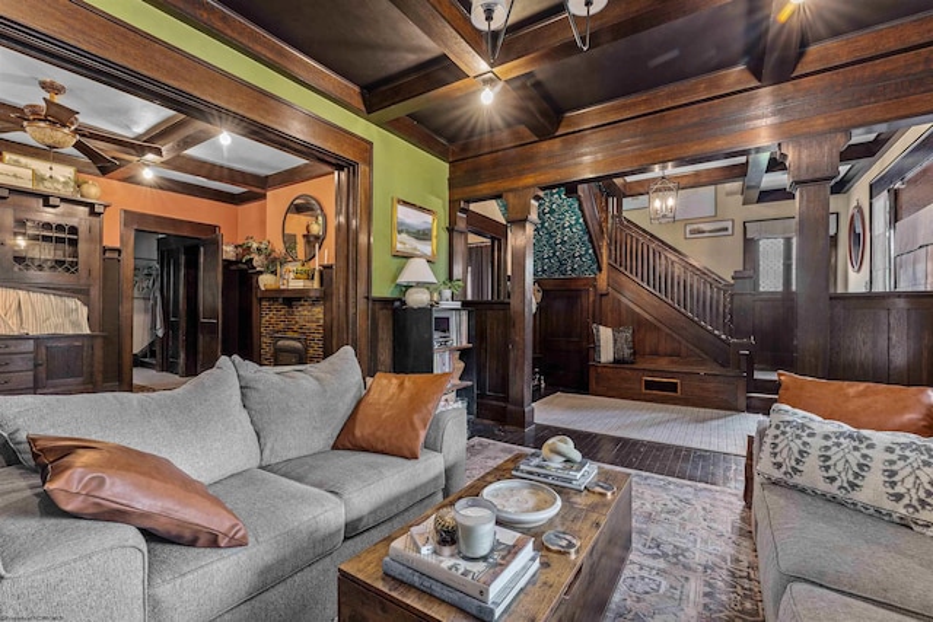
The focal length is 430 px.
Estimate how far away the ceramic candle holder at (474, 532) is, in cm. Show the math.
Edges: (474, 496), (474, 559)
Physical size: about 17.1 cm
Size in the image = 559 - 496 = 63 px
Depth = focal length * physical size / size in the image = 430 * 17.1 / 63 = 116.7 cm
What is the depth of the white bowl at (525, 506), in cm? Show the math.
Edges: (480, 494), (561, 507)
Physical size: about 30.2 cm
Size in the image = sqrt((561 - 480)^2 + (507 - 494)^2) = 82 px
Depth = focal length * physical size / size in the image = 430 * 30.2 / 82 = 158.4 cm
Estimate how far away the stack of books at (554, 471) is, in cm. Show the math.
Edges: (518, 462), (595, 477)
Physical size: about 33.9 cm
Size in the image = sqrt((595 - 518)^2 + (477 - 462)^2) = 78 px
Depth = focal length * physical size / size in the image = 430 * 33.9 / 78 = 186.9 cm
